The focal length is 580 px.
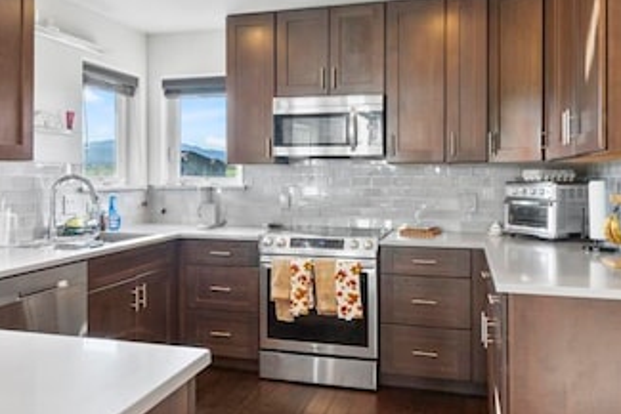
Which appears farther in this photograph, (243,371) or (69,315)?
(243,371)

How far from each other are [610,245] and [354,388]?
156 cm

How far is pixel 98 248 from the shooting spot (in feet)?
9.36

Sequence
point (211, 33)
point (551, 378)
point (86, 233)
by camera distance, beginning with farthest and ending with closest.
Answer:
point (211, 33) > point (86, 233) > point (551, 378)

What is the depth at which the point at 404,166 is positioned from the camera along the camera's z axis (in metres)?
3.92

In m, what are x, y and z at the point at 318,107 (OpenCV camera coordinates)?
(0.04, -0.64, 3.67)

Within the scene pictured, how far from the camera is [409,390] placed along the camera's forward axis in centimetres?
338

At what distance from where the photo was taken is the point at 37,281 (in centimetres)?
240

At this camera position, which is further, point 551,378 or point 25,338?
point 551,378

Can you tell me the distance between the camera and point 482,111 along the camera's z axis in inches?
136

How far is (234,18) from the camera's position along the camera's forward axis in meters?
3.81

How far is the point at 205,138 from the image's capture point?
432 cm

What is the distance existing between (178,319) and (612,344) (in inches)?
102

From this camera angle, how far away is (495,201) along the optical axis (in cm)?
378

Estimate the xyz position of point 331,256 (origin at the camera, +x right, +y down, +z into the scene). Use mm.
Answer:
(117, 285, 3382)

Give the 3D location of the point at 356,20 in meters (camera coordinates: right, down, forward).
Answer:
(0.28, -1.18, 3.59)

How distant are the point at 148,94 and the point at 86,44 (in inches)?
34.3

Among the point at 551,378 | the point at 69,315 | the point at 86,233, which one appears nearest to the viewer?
the point at 551,378

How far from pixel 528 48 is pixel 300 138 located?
143 centimetres

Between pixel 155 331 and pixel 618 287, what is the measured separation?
2.50 m

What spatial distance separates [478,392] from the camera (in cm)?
331

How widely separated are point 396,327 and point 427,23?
1.82 m
